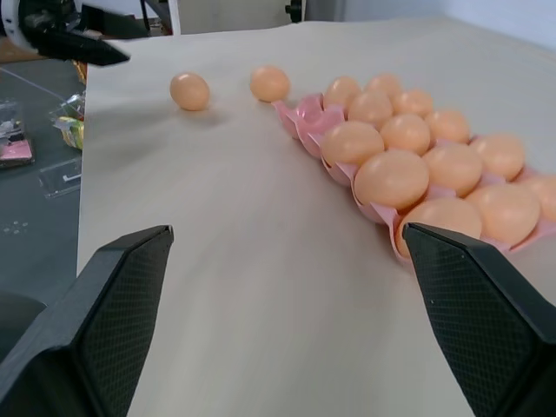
Which one is more in the foreground, the point at (x=494, y=211) or the point at (x=154, y=288)?
[A] the point at (x=154, y=288)
[B] the point at (x=494, y=211)
Answer:
[A]
What distance is the point at (x=389, y=189) from the camera at?
[A] 328 millimetres
[B] 215 millimetres
[C] 503 millimetres
Answer:
[B]
For the point at (x=59, y=21) and the point at (x=392, y=120), which is farther from the camera?
[A] the point at (x=59, y=21)
[B] the point at (x=392, y=120)
Answer:
[A]
The point at (x=212, y=243) is how far from the camera?
[A] 775 millimetres
[B] 344 millimetres
[C] 516 millimetres
[D] 229 millimetres
Answer:
[D]
